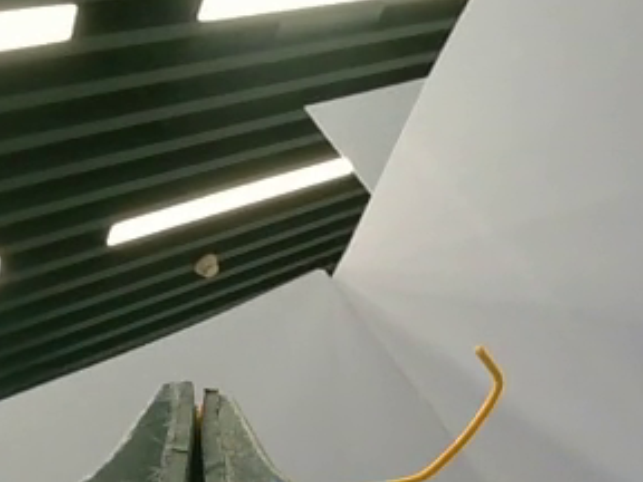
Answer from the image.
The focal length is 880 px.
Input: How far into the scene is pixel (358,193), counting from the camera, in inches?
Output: About 141.7 inches
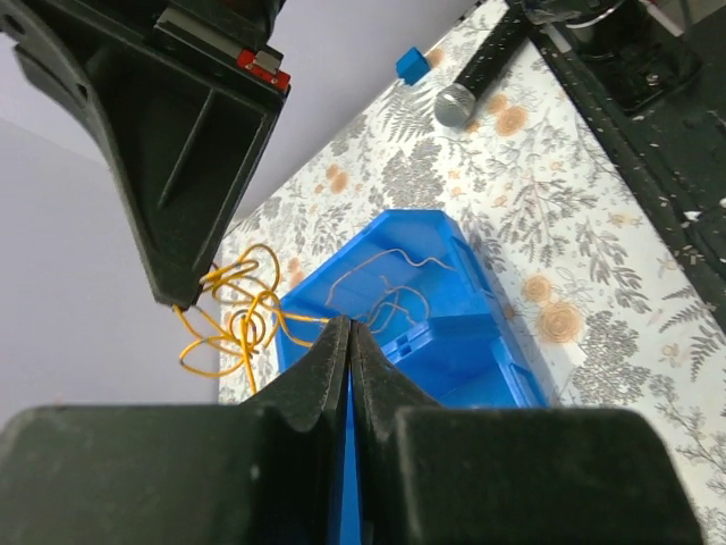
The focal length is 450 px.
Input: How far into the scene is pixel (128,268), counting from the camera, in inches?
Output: About 31.7 inches
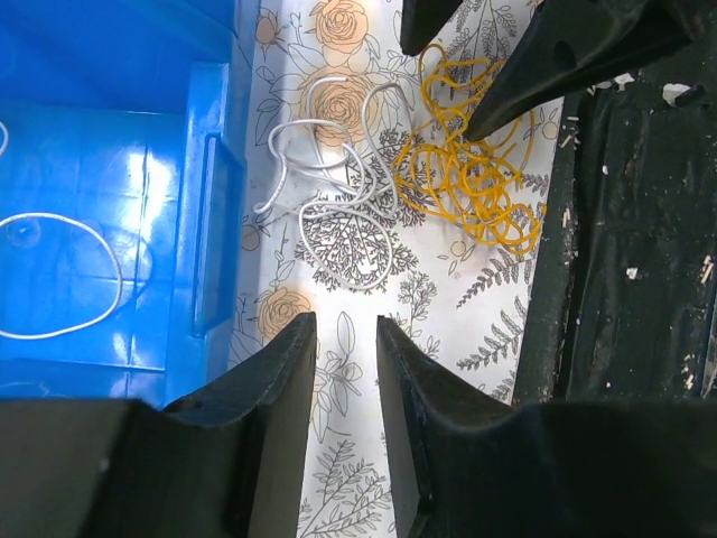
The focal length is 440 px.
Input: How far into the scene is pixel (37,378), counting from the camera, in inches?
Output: About 7.2 inches
